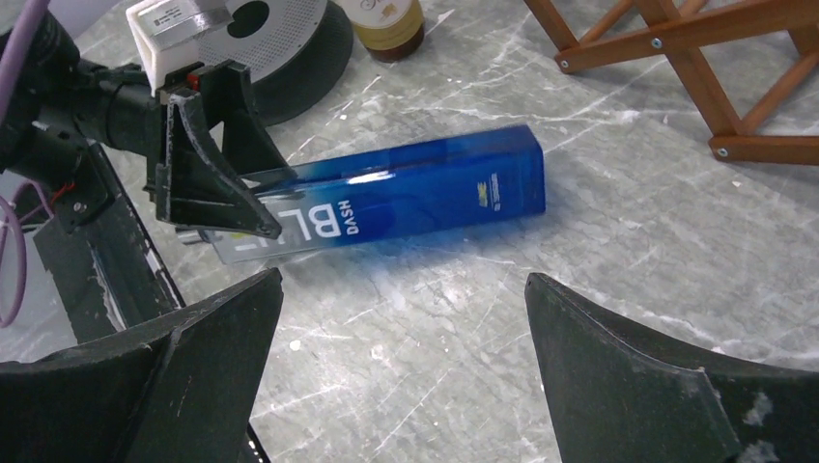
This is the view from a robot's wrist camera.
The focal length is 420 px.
Query: How far does the arm still need to advance before the fingertips are even with the blue bottle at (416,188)?
A. 31.2 cm B. 3.0 cm C. 6.6 cm D. 14.3 cm
Result: D.
Query: What lateral correction lines the TCP up with the blue bottle? Use cm.
Result: 0.5 cm right
